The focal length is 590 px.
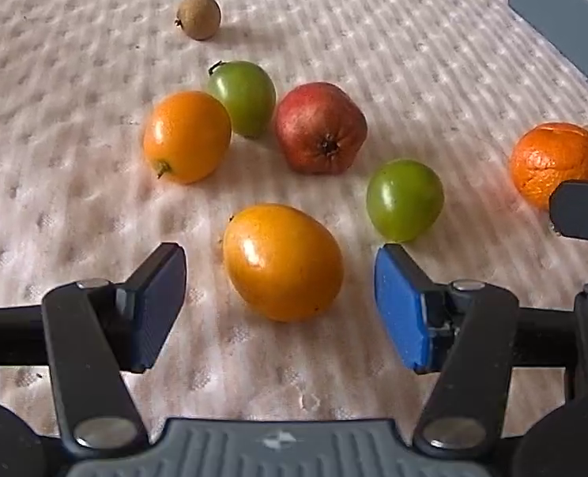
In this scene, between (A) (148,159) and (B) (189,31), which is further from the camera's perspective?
(B) (189,31)

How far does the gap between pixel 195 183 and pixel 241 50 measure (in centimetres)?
10.0

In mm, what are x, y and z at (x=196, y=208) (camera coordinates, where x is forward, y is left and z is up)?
(207, 34, 10)

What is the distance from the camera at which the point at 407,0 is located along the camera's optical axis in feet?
1.128

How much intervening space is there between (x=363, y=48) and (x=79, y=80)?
0.479ft

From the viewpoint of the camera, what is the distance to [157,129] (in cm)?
19.9

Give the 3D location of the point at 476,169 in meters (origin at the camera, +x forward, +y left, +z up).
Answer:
(0.238, -0.077, 0.027)

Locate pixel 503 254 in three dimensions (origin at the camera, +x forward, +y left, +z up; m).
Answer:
(0.206, -0.076, -0.008)

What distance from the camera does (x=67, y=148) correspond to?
21.8cm

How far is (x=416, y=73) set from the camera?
0.284m

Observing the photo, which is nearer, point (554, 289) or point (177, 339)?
point (177, 339)

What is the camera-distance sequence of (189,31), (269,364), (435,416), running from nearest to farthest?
(435,416), (269,364), (189,31)

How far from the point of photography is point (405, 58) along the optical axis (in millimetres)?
295

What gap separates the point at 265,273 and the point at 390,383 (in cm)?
4.9

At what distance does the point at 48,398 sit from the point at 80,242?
0.058 m

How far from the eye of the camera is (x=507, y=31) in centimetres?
33.3

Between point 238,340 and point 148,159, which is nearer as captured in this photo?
point 238,340

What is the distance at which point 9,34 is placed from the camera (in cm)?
26.9

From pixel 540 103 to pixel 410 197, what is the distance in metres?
0.134

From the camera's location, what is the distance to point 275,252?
165mm

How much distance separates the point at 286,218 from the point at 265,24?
0.172 m

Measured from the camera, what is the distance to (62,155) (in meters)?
0.214

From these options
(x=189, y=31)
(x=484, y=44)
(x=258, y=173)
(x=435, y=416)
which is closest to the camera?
(x=435, y=416)
